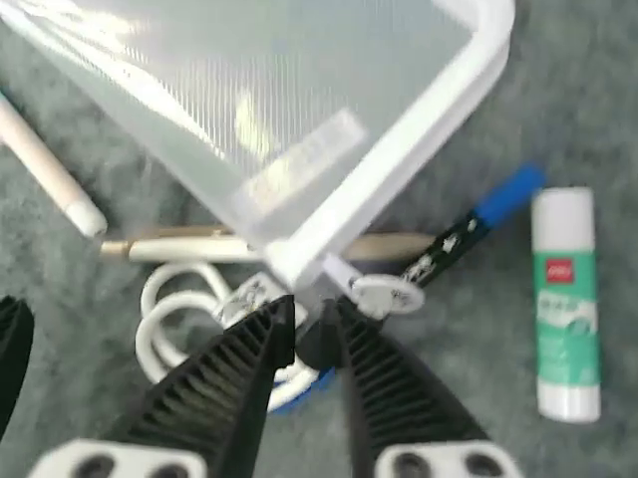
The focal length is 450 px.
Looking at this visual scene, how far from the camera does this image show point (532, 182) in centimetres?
15.9

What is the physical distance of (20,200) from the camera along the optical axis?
0.215m

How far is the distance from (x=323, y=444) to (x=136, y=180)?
0.141 meters

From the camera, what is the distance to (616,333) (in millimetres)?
166

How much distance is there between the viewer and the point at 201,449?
7.8cm

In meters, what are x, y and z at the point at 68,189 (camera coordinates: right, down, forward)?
(-0.118, -0.023, 0.205)

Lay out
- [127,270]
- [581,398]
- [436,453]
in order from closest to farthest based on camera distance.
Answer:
[436,453]
[581,398]
[127,270]

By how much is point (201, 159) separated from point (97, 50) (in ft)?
0.248

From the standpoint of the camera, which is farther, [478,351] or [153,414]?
[478,351]

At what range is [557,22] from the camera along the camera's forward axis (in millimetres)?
174

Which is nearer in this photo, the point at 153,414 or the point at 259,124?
the point at 153,414

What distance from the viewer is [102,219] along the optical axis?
203 mm

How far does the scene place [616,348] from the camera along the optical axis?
0.166 metres

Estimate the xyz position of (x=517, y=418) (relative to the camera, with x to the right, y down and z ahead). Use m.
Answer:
(0.072, 0.068, 0.172)

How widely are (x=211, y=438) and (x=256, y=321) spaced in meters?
0.042

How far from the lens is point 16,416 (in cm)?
21.3

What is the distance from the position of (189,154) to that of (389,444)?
15.8 centimetres

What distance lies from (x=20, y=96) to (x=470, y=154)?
21.4cm

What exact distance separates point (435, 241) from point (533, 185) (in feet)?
0.130

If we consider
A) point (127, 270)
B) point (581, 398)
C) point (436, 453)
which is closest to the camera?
point (436, 453)

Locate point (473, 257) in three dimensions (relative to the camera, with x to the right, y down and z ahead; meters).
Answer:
(0.057, 0.007, 0.176)

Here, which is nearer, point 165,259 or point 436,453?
point 436,453

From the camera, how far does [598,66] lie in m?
0.171
